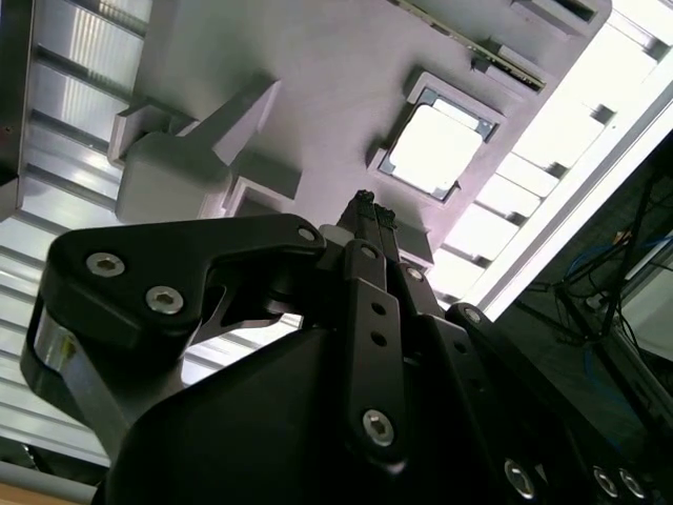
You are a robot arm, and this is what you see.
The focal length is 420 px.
Operator: Where along the depth axis is the fixture at x=314, y=63, counting from the camera?
Robot: About 23.3 centimeters.
Operator: Measure how much further back point x=263, y=122 is relative to point x=331, y=229.
Robot: About 11.4 centimeters.
Operator: What depth does the camera see point x=610, y=218 at?
Robot: About 118.1 centimeters.
Operator: Using depth, how far is point x=331, y=229 from the fixture at x=314, y=63?
Robot: About 13.8 centimeters.
Operator: For this image, determine the depth of the cpu at x=437, y=146.
Robot: About 23.9 centimeters.
Operator: Is point x=62, y=196 nearer than 23 centimeters to the camera or not? Return a boolean.
Robot: False
Operator: Which is closer to the camera if you compare point x=575, y=394 and point x=147, y=325?
Robot: Point x=147, y=325.
Operator: Camera-to-point x=215, y=357 range?
Robot: About 36.9 centimeters.
